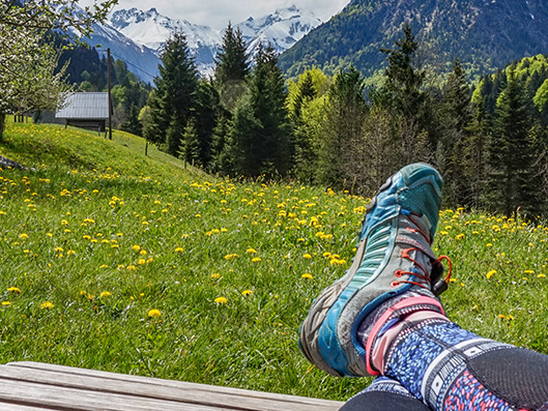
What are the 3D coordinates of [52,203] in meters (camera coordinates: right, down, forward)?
(-3.06, -0.03, 7.21)

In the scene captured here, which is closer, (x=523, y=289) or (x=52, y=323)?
(x=52, y=323)

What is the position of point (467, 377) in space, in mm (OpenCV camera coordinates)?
(542, 482, 1562)

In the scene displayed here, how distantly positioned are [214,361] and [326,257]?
87.2 inches

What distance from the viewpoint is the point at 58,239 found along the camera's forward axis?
5.39 m

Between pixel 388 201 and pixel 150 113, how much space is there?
1943 inches

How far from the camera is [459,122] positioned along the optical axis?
47958mm

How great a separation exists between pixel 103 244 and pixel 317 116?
1923 inches

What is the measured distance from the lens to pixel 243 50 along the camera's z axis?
5062cm

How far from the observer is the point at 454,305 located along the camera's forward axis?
14.6 feet

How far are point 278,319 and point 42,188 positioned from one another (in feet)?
19.4

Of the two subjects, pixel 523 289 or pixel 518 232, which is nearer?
pixel 523 289

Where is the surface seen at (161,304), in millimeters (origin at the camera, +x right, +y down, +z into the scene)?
(-836, 727, 3918)

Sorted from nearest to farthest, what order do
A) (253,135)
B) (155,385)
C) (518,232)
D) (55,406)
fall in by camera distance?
(55,406) → (155,385) → (518,232) → (253,135)

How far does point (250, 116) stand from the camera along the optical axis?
3893 cm

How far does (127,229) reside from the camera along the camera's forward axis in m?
6.00

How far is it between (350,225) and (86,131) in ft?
108

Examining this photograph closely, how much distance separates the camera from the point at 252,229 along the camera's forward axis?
6.20 m

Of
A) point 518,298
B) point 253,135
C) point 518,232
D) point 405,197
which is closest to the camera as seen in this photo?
point 405,197

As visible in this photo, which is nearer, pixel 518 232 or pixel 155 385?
pixel 155 385

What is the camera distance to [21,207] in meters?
6.76

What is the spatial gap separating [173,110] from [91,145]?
21283mm

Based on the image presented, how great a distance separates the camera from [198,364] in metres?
3.16
